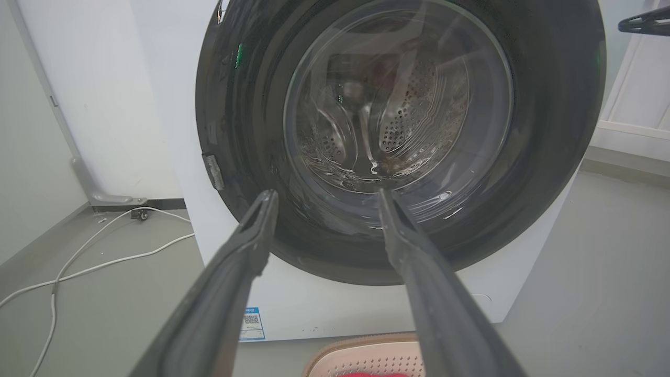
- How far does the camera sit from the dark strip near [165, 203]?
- 1.029 m.
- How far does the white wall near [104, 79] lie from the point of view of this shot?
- 0.795 m.
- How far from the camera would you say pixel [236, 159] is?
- 0.312 m.
